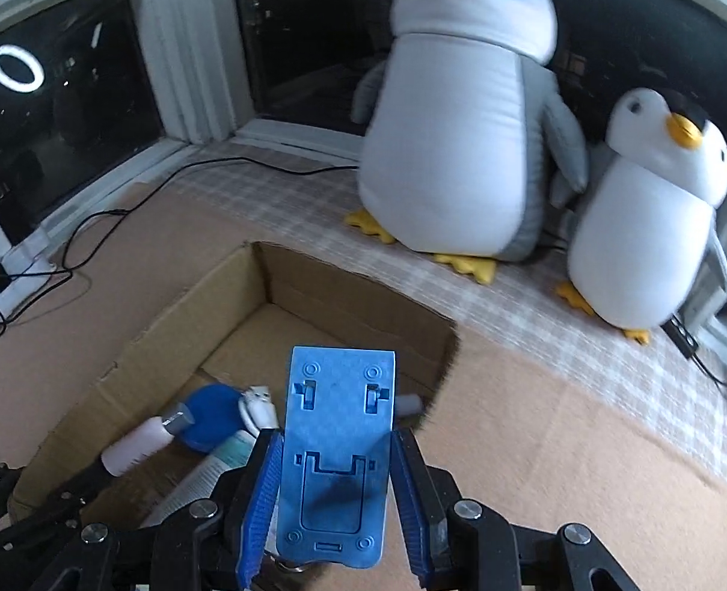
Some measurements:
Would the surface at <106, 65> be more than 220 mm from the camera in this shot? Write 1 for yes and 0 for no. 1
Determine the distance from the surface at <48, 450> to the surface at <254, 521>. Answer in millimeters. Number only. 190
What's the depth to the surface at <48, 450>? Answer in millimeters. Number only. 150
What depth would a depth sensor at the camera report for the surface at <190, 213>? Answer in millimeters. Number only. 403
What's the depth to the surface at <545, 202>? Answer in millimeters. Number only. 293
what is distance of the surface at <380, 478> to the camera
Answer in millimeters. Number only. 104
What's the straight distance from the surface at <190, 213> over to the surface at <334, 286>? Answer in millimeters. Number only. 258
